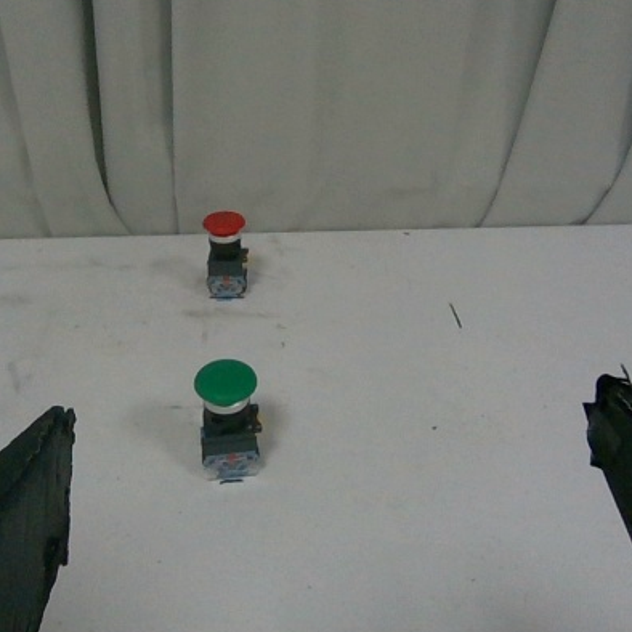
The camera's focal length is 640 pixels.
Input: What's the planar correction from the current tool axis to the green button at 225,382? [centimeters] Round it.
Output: The gripper should go 3 centimeters left and 18 centimeters down.
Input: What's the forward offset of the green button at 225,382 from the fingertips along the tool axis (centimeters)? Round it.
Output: About 22 centimeters along the axis.
